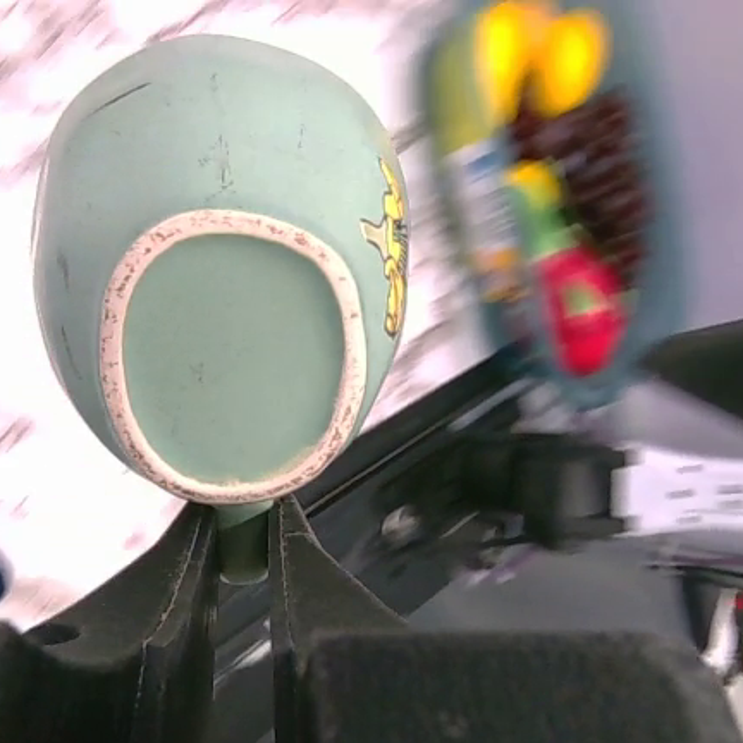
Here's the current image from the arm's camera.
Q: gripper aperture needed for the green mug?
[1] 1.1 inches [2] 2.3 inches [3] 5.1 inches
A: [2]
